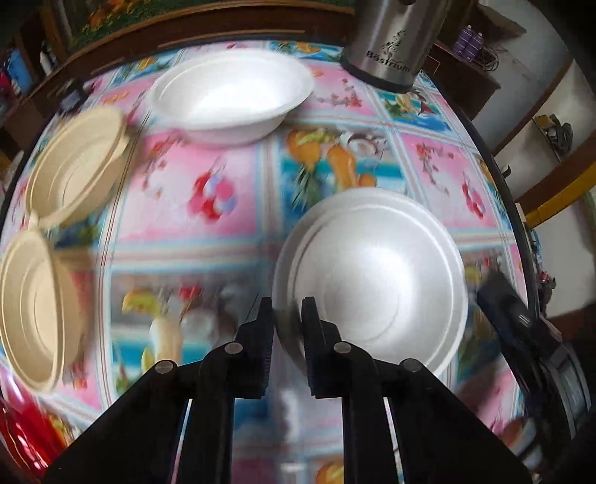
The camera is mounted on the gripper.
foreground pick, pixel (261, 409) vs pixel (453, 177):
pixel (261, 409)
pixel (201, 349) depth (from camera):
5.4 inches
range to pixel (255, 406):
5.0 inches
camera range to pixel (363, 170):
7.9 inches
